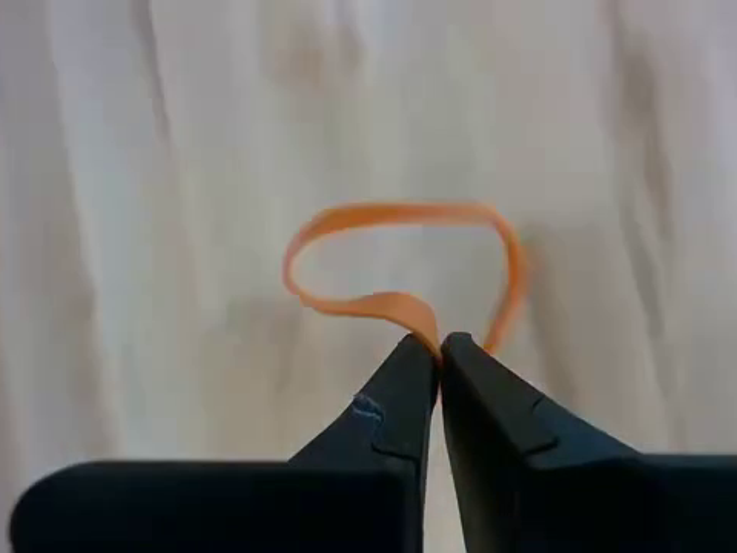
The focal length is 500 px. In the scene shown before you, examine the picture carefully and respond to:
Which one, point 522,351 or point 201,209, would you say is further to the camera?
point 201,209

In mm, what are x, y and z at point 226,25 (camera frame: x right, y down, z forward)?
(-60, -106, 213)

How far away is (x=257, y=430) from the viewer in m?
0.20

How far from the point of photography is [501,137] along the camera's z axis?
7.67 inches

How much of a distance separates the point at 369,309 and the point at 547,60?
0.399ft

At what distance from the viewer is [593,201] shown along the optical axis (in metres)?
0.19

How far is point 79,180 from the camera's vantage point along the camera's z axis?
0.22 metres

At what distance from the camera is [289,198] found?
20.6 centimetres

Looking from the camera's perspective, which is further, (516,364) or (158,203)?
(158,203)

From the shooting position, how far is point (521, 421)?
0.07m

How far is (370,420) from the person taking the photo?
0.07 meters

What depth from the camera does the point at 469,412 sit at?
0.260ft

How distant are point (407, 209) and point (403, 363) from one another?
0.391 feet

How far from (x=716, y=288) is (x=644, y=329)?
0.03 m

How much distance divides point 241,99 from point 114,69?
0.06m

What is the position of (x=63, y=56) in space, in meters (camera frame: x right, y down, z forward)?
(-0.132, -0.096, 0.222)
